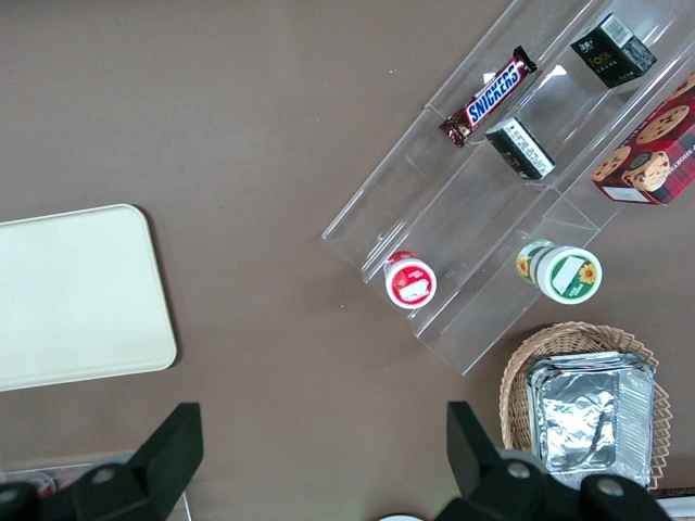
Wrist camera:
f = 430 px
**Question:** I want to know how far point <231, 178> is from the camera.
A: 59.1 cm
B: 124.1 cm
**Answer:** A

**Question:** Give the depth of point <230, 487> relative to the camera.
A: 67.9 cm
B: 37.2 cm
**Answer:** A

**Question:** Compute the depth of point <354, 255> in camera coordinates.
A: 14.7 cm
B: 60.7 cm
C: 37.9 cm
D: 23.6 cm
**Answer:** B

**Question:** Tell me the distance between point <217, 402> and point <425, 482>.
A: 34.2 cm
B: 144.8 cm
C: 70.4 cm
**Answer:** A

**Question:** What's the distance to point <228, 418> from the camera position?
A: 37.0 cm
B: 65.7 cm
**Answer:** B

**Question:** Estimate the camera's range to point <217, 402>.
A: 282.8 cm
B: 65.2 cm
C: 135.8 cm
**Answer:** B

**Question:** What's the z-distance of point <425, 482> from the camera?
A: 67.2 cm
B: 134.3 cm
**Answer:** A

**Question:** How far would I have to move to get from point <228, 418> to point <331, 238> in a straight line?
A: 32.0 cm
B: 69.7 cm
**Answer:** A

